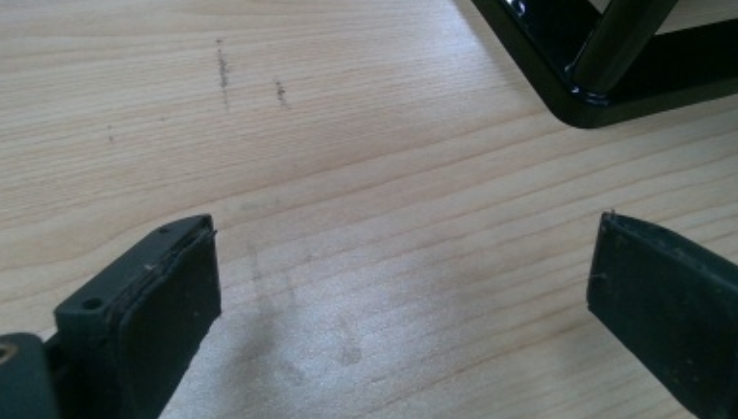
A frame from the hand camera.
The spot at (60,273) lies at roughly 12 cm from the camera.
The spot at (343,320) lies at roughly 12 cm from the camera.
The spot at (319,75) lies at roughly 17 cm from the camera.
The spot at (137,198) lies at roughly 14 cm from the camera.
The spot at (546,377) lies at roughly 11 cm from the camera.
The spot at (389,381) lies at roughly 11 cm from the camera.
